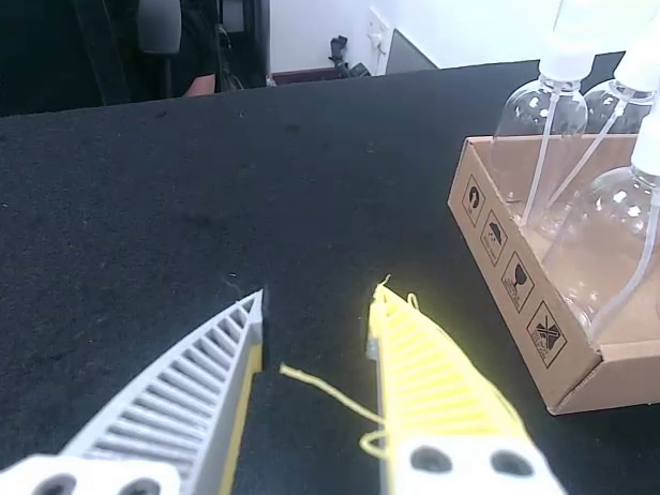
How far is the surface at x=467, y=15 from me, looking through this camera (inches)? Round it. The distance from the camera to the surface at x=467, y=15 is 40 in.
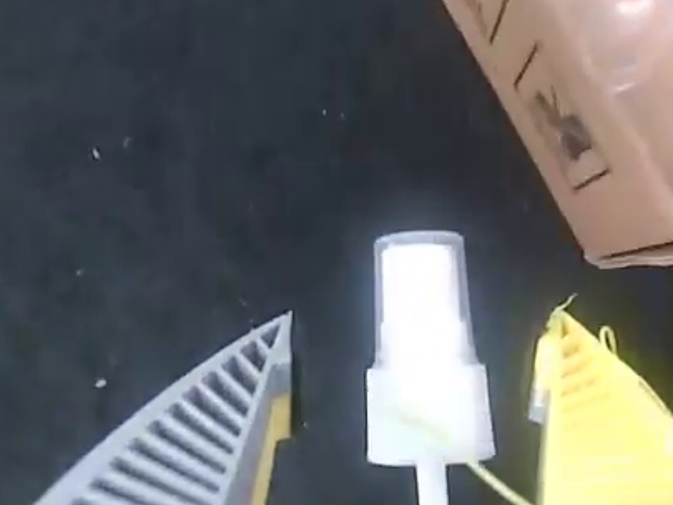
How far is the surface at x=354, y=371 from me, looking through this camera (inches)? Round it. The distance from the camera to the surface at x=354, y=371 is 6 in.
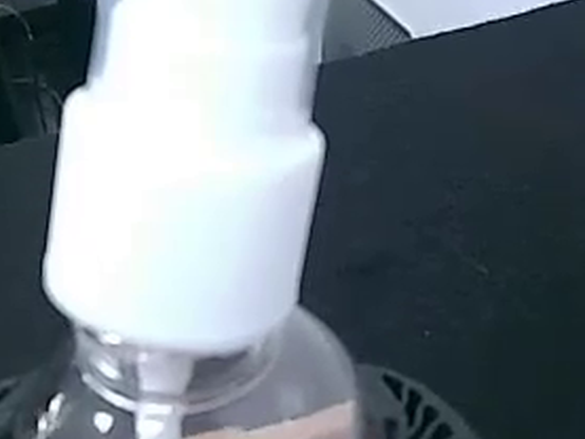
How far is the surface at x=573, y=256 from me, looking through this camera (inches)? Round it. The distance from the camera to the surface at x=573, y=256 is 9 in.
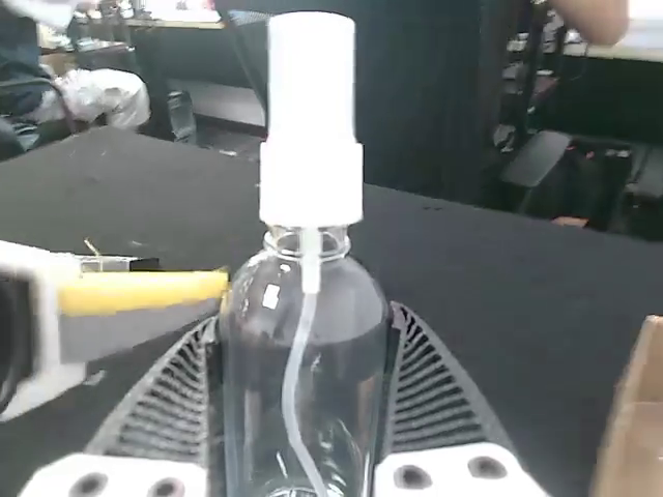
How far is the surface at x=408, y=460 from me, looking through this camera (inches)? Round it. The distance from the camera to the surface at x=408, y=460 is 3 in.
